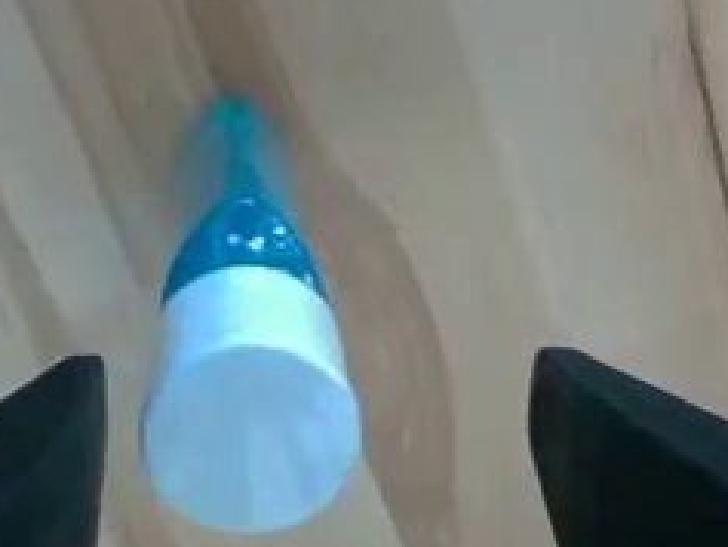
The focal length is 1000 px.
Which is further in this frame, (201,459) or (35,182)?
(35,182)

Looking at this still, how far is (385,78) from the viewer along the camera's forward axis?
0.597ft

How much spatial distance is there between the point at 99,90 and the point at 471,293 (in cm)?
8.1

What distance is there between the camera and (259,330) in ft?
0.337

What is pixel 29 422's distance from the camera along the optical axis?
0.271 feet

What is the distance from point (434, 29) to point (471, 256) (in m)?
0.045

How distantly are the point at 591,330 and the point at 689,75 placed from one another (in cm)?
5.3

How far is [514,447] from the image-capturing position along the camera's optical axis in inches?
8.45

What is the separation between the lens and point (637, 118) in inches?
7.53

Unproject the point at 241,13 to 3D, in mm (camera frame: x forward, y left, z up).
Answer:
(174, 22, 46)

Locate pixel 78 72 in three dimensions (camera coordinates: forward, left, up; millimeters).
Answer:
(174, 51, 36)

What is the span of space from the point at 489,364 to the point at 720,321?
0.047 meters

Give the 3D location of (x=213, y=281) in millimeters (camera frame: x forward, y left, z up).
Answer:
(112, 17, -1)

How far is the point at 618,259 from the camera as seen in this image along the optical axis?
0.202 metres

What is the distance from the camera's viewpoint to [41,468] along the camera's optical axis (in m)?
0.078

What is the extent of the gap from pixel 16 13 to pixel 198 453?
0.103m

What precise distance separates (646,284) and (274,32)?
88 mm

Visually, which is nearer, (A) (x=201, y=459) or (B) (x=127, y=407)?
(A) (x=201, y=459)

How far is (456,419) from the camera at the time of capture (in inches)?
8.28

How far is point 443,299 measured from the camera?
200mm

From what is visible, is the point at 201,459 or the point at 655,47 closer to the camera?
the point at 201,459
